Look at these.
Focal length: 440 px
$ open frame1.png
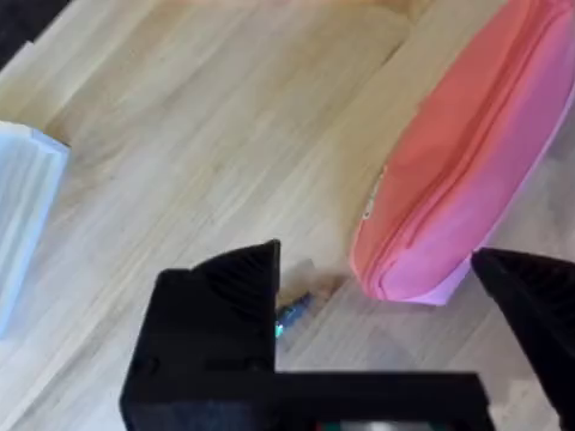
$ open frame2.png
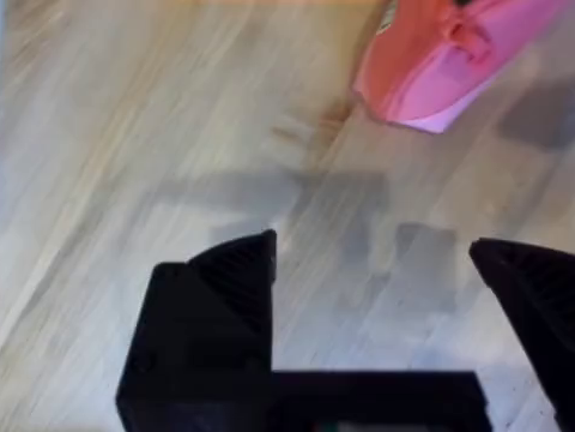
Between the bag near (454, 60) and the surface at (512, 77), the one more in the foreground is the bag near (454, 60).
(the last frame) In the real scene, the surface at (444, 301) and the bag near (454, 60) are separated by 17.4 cm, point to point.
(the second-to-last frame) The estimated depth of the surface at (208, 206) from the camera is 37.0 cm.
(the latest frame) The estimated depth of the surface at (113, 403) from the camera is 32.7 cm.
